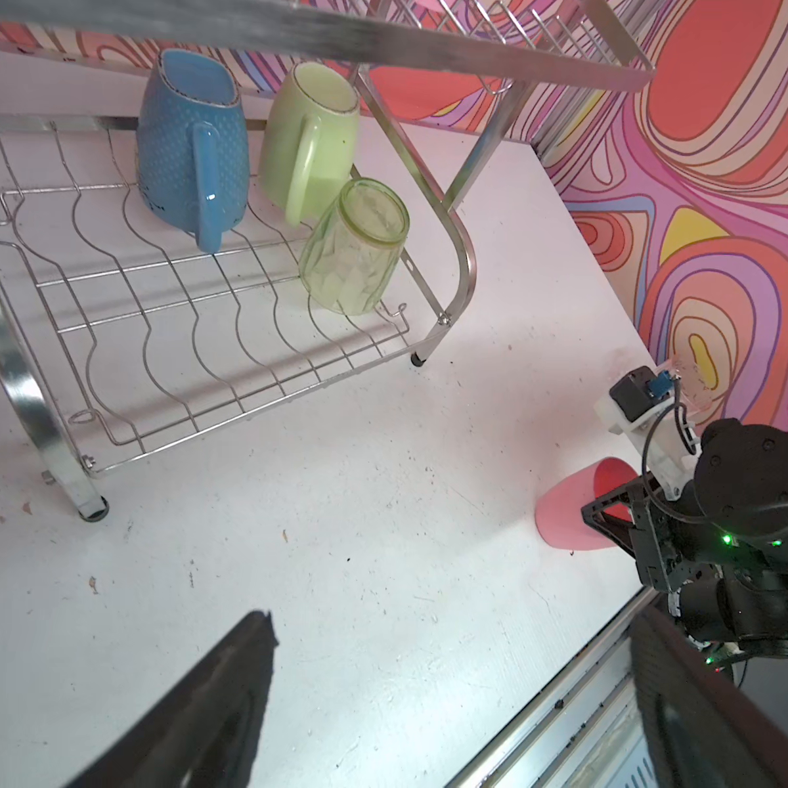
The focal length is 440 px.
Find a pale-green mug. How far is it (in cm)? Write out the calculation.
Location: (305, 136)
Edges: (264, 137), (354, 152)
Span in the image = sqrt((354 - 264)^2 + (152 - 137)^2) = 91 px
Real span ≈ 7.8 cm
Depth = focal length * real span / span in the image = 440 * 7.8 / 91 = 37.7 cm
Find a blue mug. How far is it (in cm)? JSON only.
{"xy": [190, 155], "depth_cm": 31.3}
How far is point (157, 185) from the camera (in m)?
0.33
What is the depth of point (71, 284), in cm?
35.7
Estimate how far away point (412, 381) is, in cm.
48.9
